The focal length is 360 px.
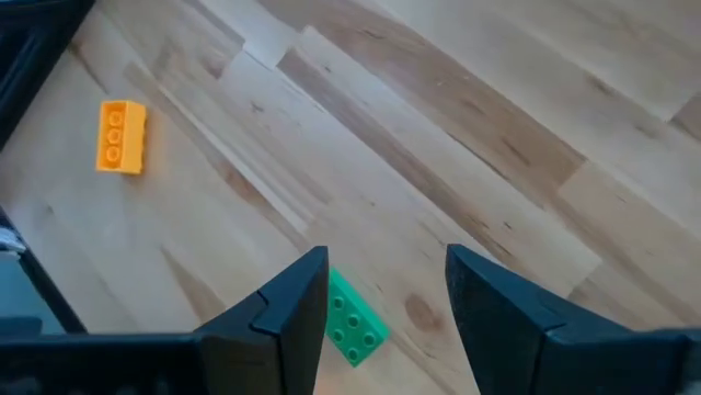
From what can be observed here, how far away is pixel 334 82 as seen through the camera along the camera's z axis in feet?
0.939

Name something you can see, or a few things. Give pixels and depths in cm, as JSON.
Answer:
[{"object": "green block", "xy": [353, 319], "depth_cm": 25.0}]

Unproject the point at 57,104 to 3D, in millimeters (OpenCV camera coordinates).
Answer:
(-322, -100, 378)

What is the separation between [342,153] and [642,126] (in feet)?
0.661

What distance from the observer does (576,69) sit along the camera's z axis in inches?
9.31

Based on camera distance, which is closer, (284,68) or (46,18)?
(284,68)

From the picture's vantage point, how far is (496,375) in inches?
2.95

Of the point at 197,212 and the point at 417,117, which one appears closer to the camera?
the point at 417,117

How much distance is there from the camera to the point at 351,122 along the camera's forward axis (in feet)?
0.920

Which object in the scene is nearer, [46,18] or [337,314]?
[337,314]

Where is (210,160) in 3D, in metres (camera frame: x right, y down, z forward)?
(-0.131, -0.033, 0.317)

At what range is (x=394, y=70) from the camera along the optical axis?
0.893 ft

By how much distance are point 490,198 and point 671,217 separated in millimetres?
107

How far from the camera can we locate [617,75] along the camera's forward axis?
23.0cm

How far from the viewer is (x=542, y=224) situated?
238mm

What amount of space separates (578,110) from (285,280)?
0.779 ft

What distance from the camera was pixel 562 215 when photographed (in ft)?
0.770

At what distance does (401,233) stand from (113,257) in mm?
283
